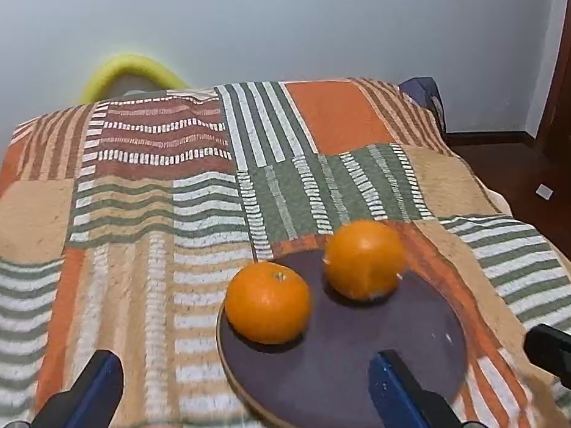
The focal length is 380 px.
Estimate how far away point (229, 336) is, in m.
0.263
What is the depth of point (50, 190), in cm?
39.8
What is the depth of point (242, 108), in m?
0.531
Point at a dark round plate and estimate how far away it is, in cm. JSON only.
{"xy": [308, 386], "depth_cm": 24.2}
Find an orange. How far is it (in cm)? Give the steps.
Pixel: (268, 301)
Edges: (227, 291), (309, 316)
Size in pixels = √((309 − 227)² + (316 − 291)²) = 86 px
Physical size ≈ 6.1 cm
Distance from the camera = focal length × physical size ÷ size in pixels = 380 × 6.1 ÷ 86 = 27.0 cm
